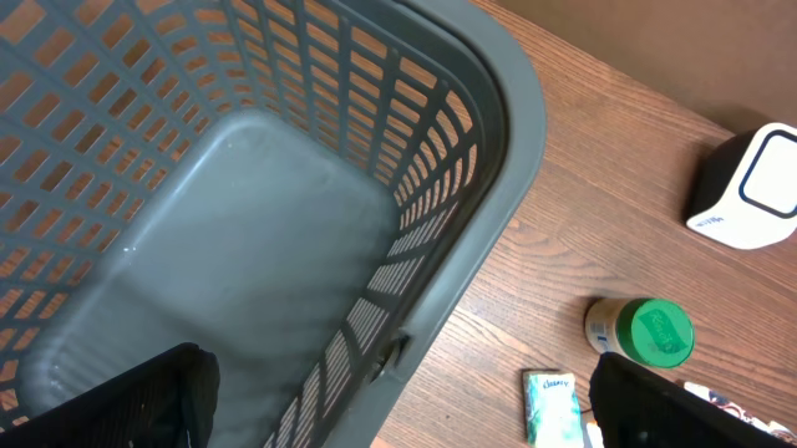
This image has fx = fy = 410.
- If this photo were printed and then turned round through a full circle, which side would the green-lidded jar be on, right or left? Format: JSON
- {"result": "right"}
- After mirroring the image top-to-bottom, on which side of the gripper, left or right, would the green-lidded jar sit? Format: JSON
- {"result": "right"}
